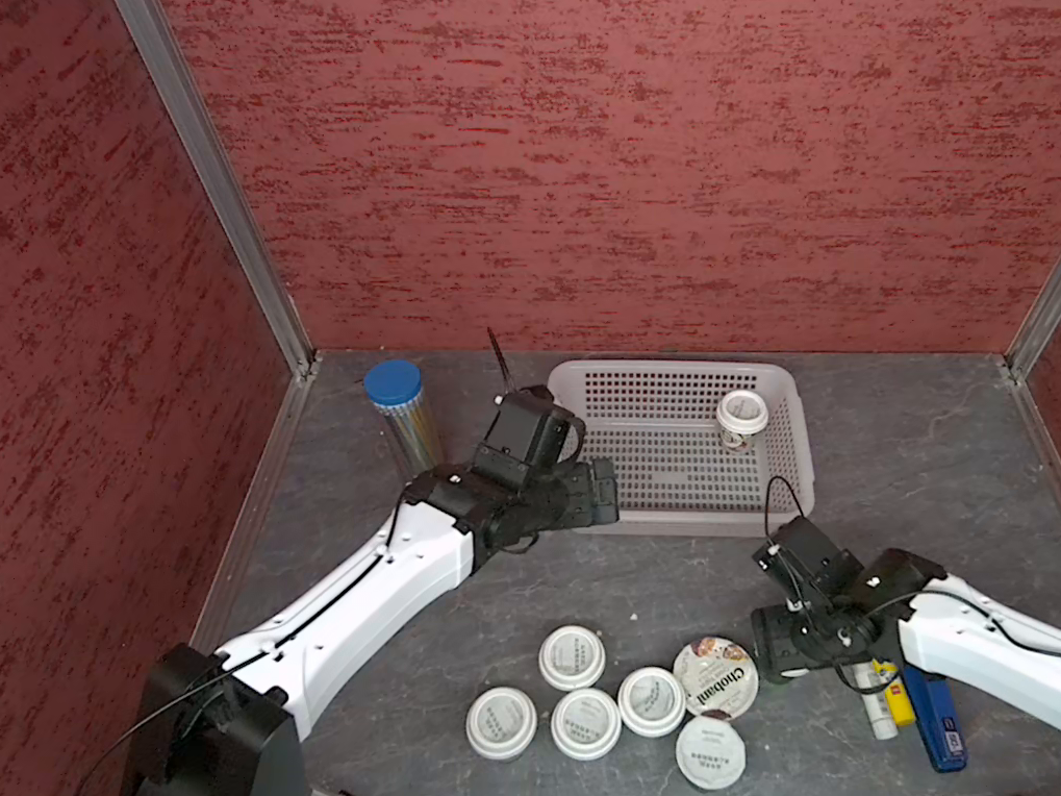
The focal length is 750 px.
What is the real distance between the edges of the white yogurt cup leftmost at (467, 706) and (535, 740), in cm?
8.1
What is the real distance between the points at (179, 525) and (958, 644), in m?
0.90
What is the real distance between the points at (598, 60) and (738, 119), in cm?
19.0
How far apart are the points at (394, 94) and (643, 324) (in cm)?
49.3
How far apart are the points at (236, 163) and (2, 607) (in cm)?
61.0
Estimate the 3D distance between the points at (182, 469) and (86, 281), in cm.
26.7
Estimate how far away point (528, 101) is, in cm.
93.4
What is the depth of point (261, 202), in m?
1.05
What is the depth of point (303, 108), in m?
0.95
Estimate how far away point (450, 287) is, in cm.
117.1
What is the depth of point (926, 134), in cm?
97.1
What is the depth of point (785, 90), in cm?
92.2
